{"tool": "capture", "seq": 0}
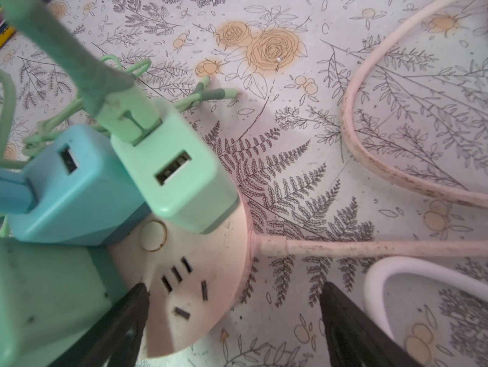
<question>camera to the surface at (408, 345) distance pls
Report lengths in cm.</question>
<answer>approximately 10.4 centimeters</answer>
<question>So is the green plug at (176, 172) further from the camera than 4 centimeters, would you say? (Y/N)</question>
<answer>Y</answer>
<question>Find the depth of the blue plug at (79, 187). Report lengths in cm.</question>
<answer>approximately 6.8 centimeters</answer>
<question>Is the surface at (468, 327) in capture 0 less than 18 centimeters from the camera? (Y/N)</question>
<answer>Y</answer>
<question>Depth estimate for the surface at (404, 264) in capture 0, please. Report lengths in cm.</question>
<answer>approximately 10.7 centimeters</answer>
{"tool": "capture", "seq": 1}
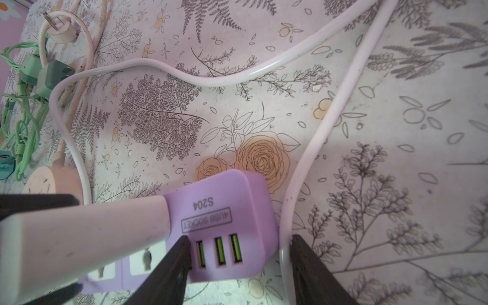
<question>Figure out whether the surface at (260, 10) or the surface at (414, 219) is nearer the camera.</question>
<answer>the surface at (414, 219)</answer>
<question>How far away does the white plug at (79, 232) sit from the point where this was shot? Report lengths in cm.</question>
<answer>approximately 6.7 centimeters</answer>
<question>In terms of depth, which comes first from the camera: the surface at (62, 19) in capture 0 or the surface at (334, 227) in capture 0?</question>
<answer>the surface at (334, 227) in capture 0</answer>
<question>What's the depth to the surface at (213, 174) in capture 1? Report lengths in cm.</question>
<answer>approximately 13.3 centimeters</answer>
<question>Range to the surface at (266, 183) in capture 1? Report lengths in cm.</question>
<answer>approximately 11.0 centimeters</answer>
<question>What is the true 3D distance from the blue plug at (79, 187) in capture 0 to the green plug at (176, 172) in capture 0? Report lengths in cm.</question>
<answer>approximately 3.5 centimeters</answer>
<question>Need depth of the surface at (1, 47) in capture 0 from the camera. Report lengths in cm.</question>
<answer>approximately 23.3 centimeters</answer>
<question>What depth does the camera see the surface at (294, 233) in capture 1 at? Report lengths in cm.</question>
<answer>approximately 10.2 centimeters</answer>
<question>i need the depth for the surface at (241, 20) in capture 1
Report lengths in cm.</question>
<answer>approximately 14.7 centimeters</answer>
